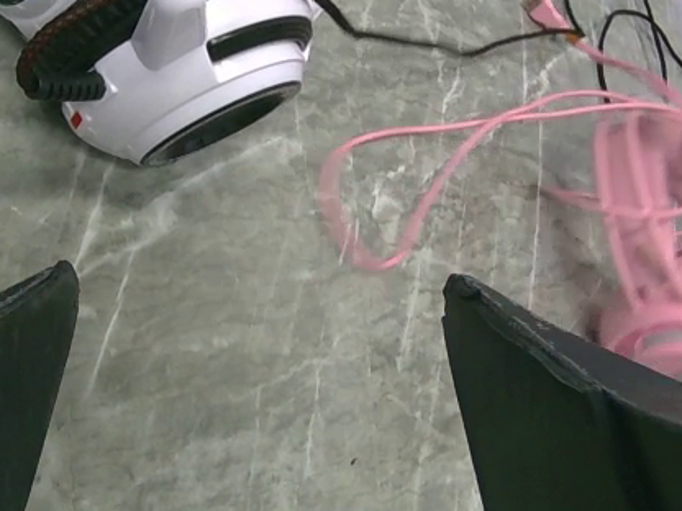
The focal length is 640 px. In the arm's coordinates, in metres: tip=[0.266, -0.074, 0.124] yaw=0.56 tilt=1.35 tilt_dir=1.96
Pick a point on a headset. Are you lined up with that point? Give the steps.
Headset: pixel (161, 28)
Going straight down, the gripper lands at: (77, 356)
Offset right in the image ~ -0.023 m (measured in the arm's xy plane; from this camera angle, the point appears right of the landing spot)
Offset up in the image ~ 0.074 m
Image right, in the arm's axes = (cos(yaw), sin(yaw)) = (cos(0.56), sin(0.56)) = (0.847, 0.531)
Image up, in the arm's axes = (-sin(yaw), cos(yaw)) = (-0.531, 0.847)
Move = offset right * image right + offset up * image up = -0.023 * (0.847, 0.531) + 0.074 * (-0.531, 0.847) = (-0.059, 0.050) m
New position = tip + move = (0.266, -0.074) + (-0.059, 0.050) = (0.207, -0.024) m
Distance to move = sqrt((-0.059)**2 + 0.050**2) = 0.077 m
Lined up (within 0.02 m)? 0.077 >= 0.02, so no
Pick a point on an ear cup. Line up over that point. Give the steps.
Ear cup: pixel (102, 17)
Going straight down, the gripper lands at: (77, 356)
Offset right in the image ~ -0.037 m (measured in the arm's xy plane; from this camera angle, the point appears right of the landing spot)
Offset up in the image ~ 0.076 m
Image right, in the arm's axes = (cos(yaw), sin(yaw)) = (cos(0.56), sin(0.56)) = (0.847, 0.531)
Image up, in the arm's axes = (-sin(yaw), cos(yaw)) = (-0.531, 0.847)
Move = offset right * image right + offset up * image up = -0.037 * (0.847, 0.531) + 0.076 * (-0.531, 0.847) = (-0.072, 0.045) m
New position = tip + move = (0.266, -0.074) + (-0.072, 0.045) = (0.194, -0.029) m
Distance to move = sqrt((-0.072)**2 + 0.045**2) = 0.085 m
Lined up already (within 0.02 m)? 0.085 >= 0.02, so no
